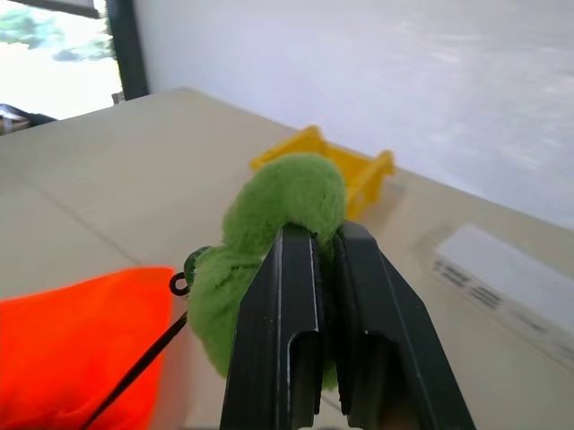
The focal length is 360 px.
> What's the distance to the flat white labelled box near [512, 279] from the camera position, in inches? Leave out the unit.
13.6
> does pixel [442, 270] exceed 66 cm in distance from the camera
no
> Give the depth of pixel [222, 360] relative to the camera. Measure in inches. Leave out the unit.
3.4
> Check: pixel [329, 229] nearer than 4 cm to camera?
no
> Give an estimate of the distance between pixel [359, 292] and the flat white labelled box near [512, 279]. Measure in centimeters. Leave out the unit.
35.4
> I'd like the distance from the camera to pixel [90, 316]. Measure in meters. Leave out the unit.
0.283
